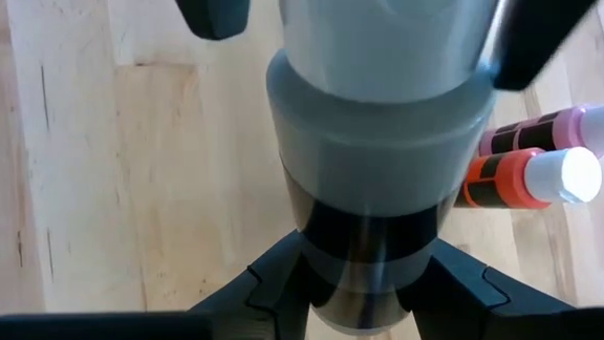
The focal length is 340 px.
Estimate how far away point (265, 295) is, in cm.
6.4
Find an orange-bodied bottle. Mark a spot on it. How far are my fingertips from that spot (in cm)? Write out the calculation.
Where the fingertips would meet: pixel (364, 242), depth ≈ 10.9 cm
Orange-bodied bottle: pixel (527, 177), depth ≈ 17.5 cm
Forward = object depth − fingertip depth = 17.5 − 10.9 = 6.6 cm
Right of the fingertips ≈ 9.1 cm
Down from the fingertips ≈ -2.2 cm
Straight-line distance = √(forward² + right² + down²) = √(6.6² + 9.1² + (-2.2)²) = 11.5 cm
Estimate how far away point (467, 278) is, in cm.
7.0
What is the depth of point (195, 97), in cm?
20.5
